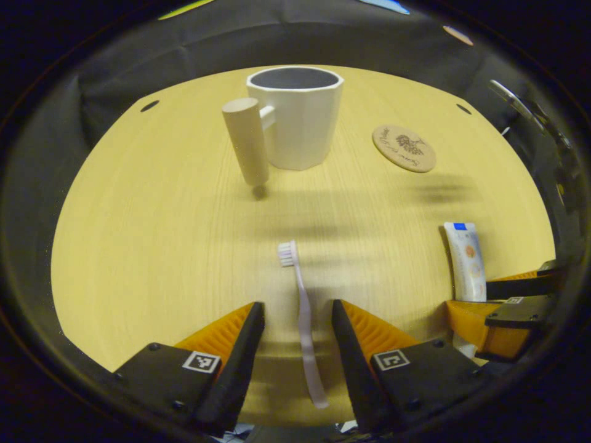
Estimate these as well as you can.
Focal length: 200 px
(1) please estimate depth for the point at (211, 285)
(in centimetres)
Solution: The point at (211, 285) sits about 16.8 centimetres away.
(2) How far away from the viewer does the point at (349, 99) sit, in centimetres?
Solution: 29.1 centimetres.
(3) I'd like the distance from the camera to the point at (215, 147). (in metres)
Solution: 0.238 metres.
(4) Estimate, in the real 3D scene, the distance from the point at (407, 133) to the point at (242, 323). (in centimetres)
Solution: I get 35.0 centimetres.
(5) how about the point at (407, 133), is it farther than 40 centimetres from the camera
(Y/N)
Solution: N.
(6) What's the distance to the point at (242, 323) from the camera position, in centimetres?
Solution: That's 11.2 centimetres.
